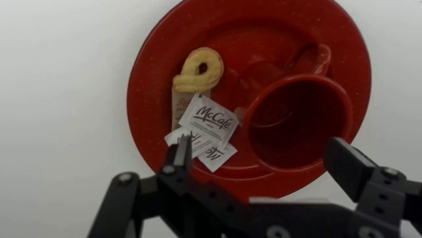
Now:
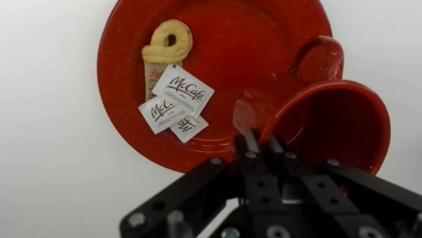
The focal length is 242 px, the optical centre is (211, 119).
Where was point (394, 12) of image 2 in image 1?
out of view
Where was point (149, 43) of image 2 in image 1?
[180, 73]
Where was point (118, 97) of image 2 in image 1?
[146, 126]
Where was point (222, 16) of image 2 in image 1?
[254, 44]
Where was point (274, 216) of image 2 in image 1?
on the gripper
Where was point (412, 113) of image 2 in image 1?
out of view
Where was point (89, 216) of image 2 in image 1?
out of view
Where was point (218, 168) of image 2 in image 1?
on the gripper
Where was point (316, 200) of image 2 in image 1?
on the gripper
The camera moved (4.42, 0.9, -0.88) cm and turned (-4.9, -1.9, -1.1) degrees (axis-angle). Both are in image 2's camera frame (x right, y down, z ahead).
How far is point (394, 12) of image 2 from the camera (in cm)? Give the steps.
In image 1: out of view, so can't triangulate
Depth by eye ≈ 27.5 cm
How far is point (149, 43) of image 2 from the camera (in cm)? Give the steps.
In image 1: (180, 73)
Lens distortion: small
Corrected for the turn = (180, 73) rotated by (4.9, 1.9, 1.1) degrees = (189, 51)
Disparity in x = 189 - 149 = 40 px
Pixels from centre = 189 - 211 = -22 px
Depth = (focal length × move right - pixels from centre × move ahead) / disparity = (242 × 4.42 - (-22) × (-0.88)) / 40 = (1069.64 - 19.36) / 40 = 1050.28 / 40 = 26.3 cm
